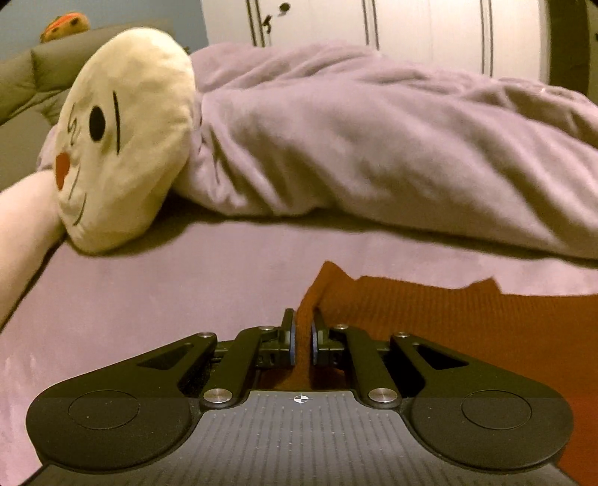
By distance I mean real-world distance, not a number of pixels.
Operator: Can you estimate how far the point at <100, 340> is from the point at <227, 67>?
Robot: The 3D distance between the point at <227, 67> and the point at <100, 340> comes to 0.602 m.
Operator: Can you estimate how far the point at <384, 105> is from the point at <112, 128>?
Robot: The 3D distance between the point at <112, 128> and the point at <384, 105> comes to 0.275 m.
Operator: Can you estimate how far the point at <273, 285> is from the point at <258, 39>?
Robot: The 3D distance between the point at <258, 39> and the point at <273, 285> comes to 2.066 m.
Operator: Checking: how far is the point at <227, 67> from my camera right now?
Robot: The estimated depth of the point at <227, 67> from the camera is 0.534 m.
